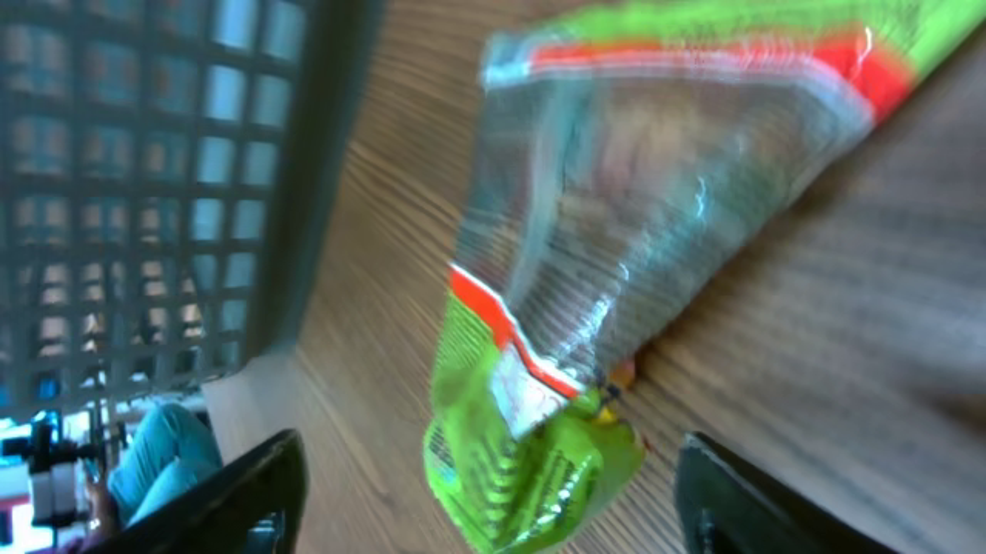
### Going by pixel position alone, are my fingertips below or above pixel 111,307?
below

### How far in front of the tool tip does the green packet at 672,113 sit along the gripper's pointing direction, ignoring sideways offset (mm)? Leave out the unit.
39

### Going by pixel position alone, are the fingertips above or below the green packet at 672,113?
below

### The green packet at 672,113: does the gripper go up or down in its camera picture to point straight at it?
up

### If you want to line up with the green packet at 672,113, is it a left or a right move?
right

